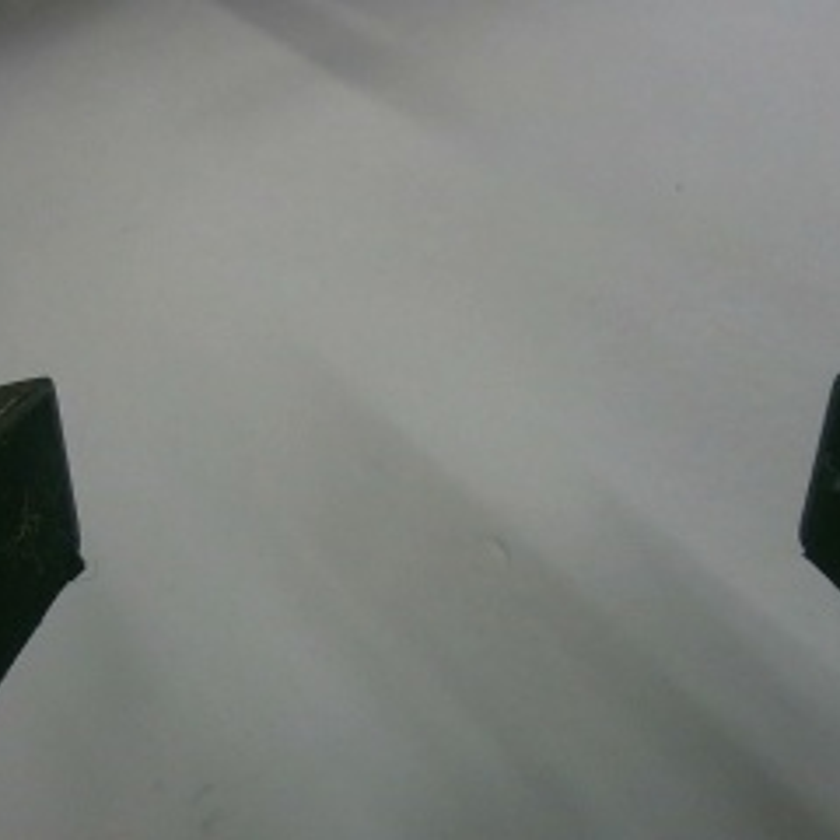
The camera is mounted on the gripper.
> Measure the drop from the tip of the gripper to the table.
Approximately 2.8 cm.
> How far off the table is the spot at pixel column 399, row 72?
Approximately 0.0 cm.
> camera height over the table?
Approximately 13.0 cm.
